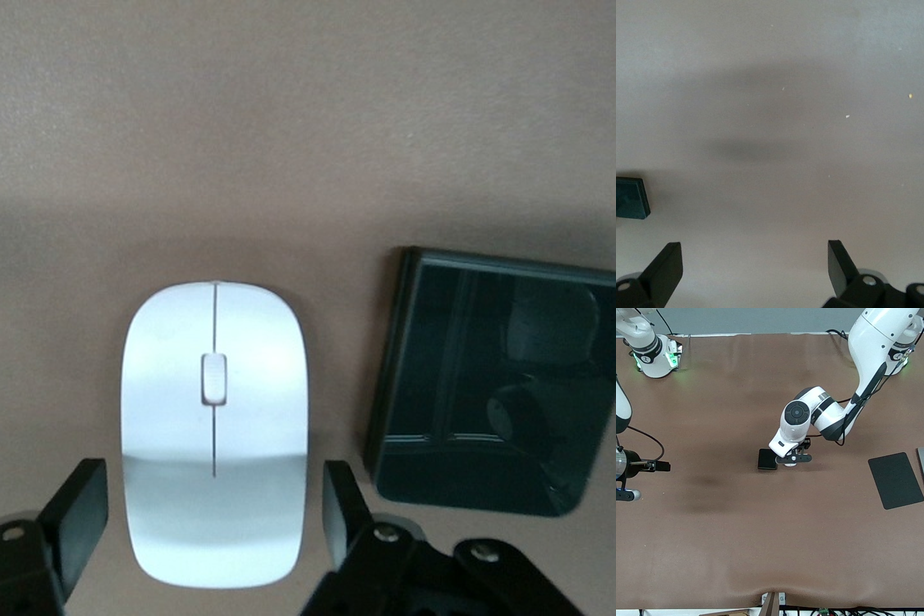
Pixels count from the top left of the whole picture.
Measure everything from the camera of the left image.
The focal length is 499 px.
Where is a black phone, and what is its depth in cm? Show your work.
Location: (504, 387)
Edges: (383, 365), (612, 405)
Size in pixels = sqrt((612 - 383)^2 + (405 - 365)^2) = 232 px
Actual size ≈ 7.3 cm
Distance from the camera = focal length * actual size / size in pixels = 499 * 7.3 / 232 = 15.7 cm
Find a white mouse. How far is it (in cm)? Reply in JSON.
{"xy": [213, 443], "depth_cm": 14.5}
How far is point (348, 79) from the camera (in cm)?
14.4
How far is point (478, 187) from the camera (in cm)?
15.1
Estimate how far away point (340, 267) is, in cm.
15.8
